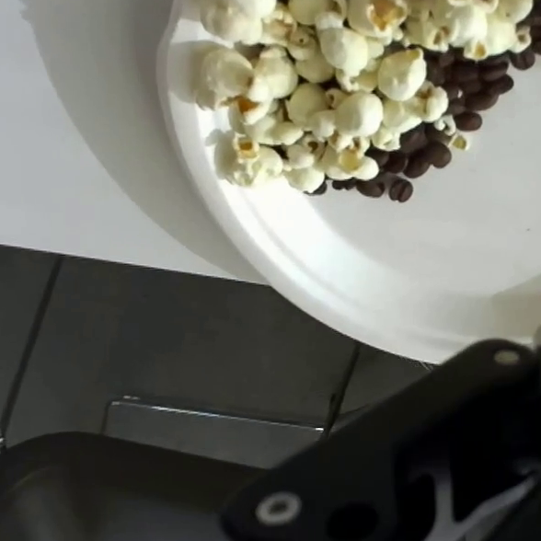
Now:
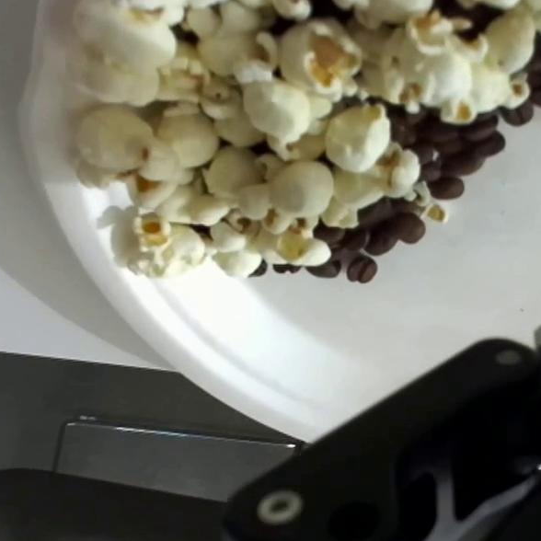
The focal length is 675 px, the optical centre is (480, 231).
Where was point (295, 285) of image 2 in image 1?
[348, 203]
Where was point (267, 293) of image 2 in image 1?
[325, 210]
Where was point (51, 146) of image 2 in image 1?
[179, 80]
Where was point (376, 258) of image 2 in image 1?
[412, 181]
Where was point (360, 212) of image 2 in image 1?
[401, 137]
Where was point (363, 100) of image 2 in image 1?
[406, 47]
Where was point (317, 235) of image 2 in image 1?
[369, 154]
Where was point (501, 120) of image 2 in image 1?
[510, 65]
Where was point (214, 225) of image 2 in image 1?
[291, 146]
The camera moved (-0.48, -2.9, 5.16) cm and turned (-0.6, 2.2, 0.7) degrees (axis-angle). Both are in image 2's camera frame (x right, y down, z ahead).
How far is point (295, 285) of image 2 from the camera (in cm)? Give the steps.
In image 1: (348, 203)
Lens distortion: small
With the camera's turn undone = (348, 203) rotated by (0.6, -2.2, -0.7) degrees = (320, 197)
Shift in y = 197 - 285 = -88 px
Pixels from centre = 197 - 231 = -34 px
Depth = (focal length * move down - pixels from centre * move ahead) / shift = (675 * (-2.9) - (-34) * 5.16) / (-88) = (-1957.5 - (-175.44)) / (-88) = -1782.06 / (-88) = 20.3 cm
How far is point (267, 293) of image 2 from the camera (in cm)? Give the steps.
In image 1: (325, 210)
Lens distortion: small
With the camera's turn undone = (325, 210) rotated by (0.6, -2.2, -0.7) degrees = (297, 205)
Shift in y = 205 - 293 = -88 px
Pixels from centre = 205 - 231 = -26 px
Depth = (focal length * move down - pixels from centre * move ahead) / shift = (675 * (-2.9) - (-26) * 5.16) / (-88) = (-1957.5 - (-134.16)) / (-88) = -1823.34 / (-88) = 20.7 cm
